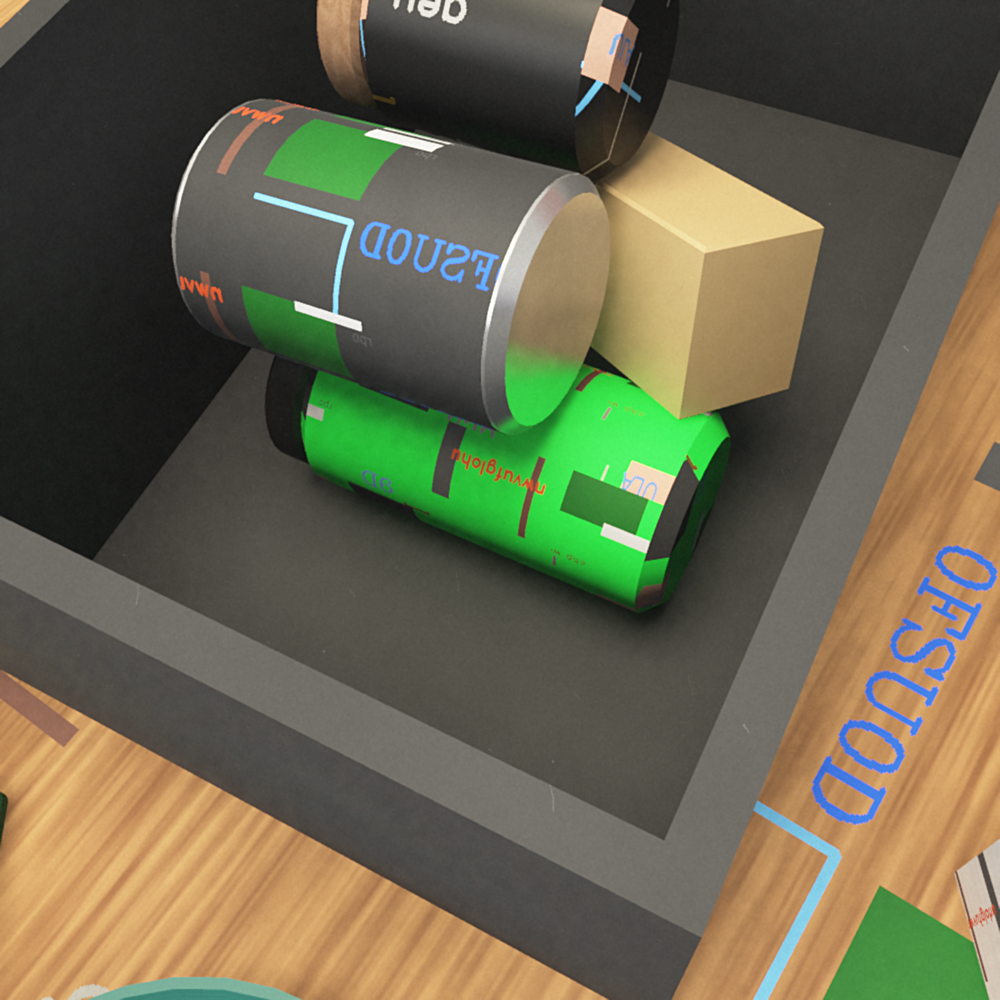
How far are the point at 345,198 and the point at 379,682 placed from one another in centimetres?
16.6

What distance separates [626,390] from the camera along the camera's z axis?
35.0 cm

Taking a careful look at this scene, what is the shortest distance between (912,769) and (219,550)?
0.824 feet

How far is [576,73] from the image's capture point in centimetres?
29.9

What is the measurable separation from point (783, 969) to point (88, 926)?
0.704 ft

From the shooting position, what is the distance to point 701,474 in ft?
1.093

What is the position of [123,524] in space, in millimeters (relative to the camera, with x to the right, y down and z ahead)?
(-142, 9, 418)

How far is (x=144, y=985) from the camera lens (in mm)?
297

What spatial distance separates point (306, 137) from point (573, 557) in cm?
14.6

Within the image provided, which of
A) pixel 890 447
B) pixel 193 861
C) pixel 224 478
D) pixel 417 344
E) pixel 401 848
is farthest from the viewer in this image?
pixel 224 478

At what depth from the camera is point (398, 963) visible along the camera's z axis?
335 millimetres

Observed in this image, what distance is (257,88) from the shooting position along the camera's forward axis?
396mm

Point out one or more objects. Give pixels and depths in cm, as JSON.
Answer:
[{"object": "block", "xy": [701, 281], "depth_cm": 31.0}]

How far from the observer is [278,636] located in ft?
1.276

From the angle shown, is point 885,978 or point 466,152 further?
point 885,978

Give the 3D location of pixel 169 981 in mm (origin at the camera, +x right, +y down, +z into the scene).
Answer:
(-89, 130, 297)

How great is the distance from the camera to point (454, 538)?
40.3cm

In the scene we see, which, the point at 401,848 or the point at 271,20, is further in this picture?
the point at 271,20
